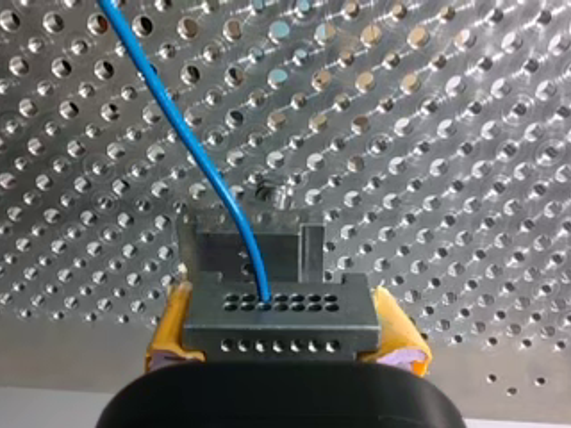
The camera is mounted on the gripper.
Has the connector near (x=282, y=316) got more than 200 millimetres of space between it and the camera?
no
Camera-wise, the point at (x=220, y=380) or the point at (x=147, y=271), which is closer?
the point at (x=220, y=380)
Compared with the point at (x=125, y=332), is the point at (x=49, y=43) closer to the camera?
yes
